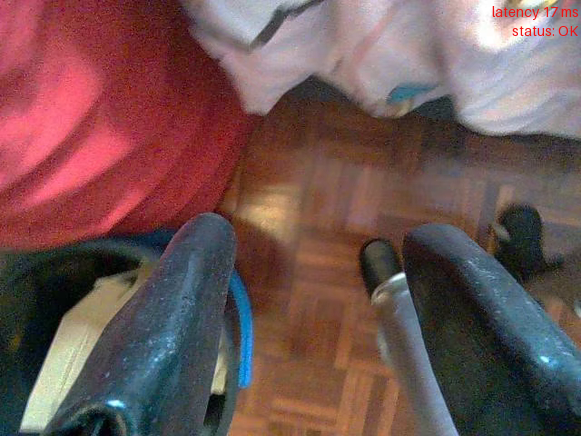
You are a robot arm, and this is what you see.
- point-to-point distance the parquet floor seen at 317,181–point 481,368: 22.6 in
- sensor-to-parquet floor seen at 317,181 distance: 24.8 in
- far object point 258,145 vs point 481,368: point 258,145
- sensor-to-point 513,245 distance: 23.6 in
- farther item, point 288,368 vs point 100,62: point 288,368
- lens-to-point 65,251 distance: 15.5 in
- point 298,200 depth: 25.0 in
